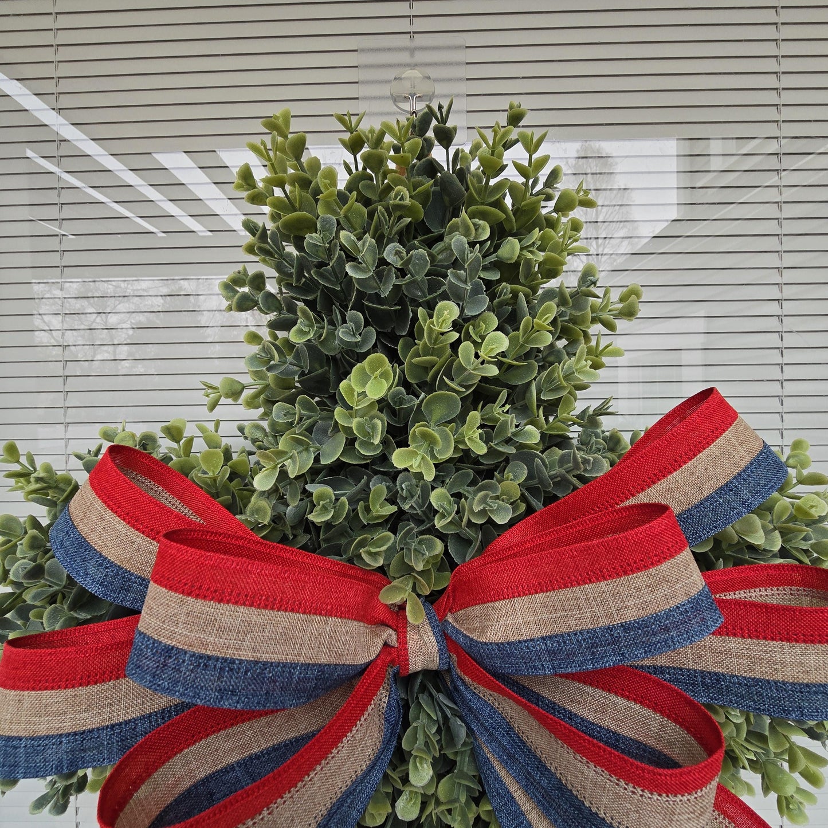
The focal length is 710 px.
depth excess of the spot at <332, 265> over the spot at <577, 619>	8 centimetres
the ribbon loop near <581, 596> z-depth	34 centimetres
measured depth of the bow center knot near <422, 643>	38 centimetres
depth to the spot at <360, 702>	36 centimetres
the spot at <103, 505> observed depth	38 centimetres
